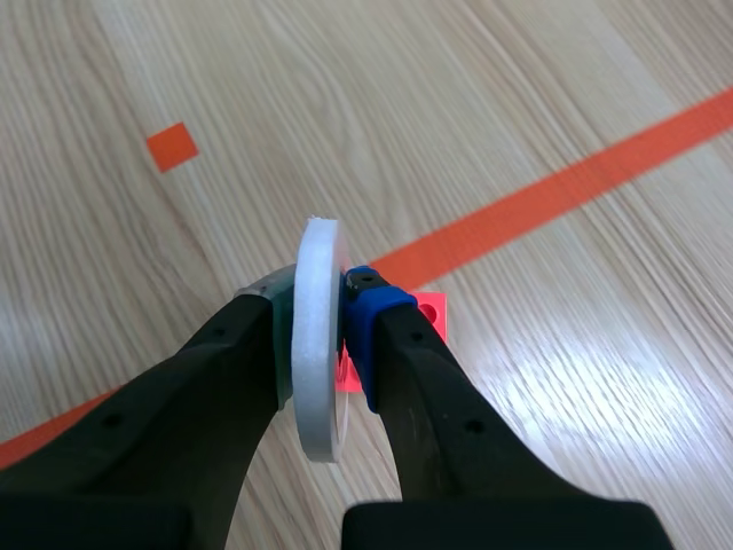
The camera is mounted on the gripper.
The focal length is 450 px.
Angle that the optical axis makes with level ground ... 74 deg
